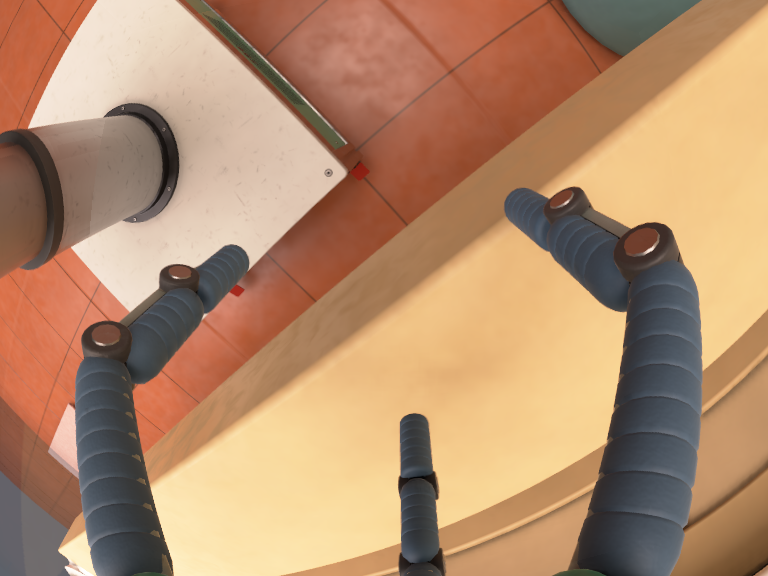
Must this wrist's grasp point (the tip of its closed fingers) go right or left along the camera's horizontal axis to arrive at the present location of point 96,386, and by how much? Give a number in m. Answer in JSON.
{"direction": "left", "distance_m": 0.068}

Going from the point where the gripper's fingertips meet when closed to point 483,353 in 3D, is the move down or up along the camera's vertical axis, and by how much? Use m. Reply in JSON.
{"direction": "down", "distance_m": 0.030}

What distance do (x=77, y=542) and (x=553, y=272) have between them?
956 mm

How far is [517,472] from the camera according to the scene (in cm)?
26.9

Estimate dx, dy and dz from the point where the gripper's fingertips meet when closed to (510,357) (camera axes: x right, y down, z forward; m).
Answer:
(0.075, 0.034, 0.052)

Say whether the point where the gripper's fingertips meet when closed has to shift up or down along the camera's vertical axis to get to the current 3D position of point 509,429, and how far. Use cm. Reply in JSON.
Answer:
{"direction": "down", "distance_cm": 9.2}

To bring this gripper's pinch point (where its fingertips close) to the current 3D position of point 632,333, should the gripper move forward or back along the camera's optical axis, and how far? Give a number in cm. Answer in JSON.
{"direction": "back", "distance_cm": 11.1}

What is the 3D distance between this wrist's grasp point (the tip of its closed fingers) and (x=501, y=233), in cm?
7.2

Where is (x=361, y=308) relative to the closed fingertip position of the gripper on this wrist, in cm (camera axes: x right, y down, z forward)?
(-1.7, 0.5, 7.6)

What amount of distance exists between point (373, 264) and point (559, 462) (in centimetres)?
22.6

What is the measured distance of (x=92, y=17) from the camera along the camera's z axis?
0.372 meters

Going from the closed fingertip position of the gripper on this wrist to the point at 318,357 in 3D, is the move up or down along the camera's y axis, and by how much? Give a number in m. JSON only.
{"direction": "down", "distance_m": 0.035}

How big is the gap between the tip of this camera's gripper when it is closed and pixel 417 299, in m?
0.041

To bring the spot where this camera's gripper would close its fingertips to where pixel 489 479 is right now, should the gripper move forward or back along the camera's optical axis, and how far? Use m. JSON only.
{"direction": "forward", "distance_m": 0.106}

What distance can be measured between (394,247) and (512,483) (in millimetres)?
221

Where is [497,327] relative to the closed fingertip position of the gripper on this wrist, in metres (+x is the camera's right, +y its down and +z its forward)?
(0.063, 0.014, 0.043)

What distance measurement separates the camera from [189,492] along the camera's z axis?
0.994ft

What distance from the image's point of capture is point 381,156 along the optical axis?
78.8 cm

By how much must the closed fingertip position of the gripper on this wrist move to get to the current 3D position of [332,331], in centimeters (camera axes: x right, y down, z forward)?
(-3.7, 2.1, 8.4)

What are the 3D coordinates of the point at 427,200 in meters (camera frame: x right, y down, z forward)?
(0.098, -0.196, 0.828)
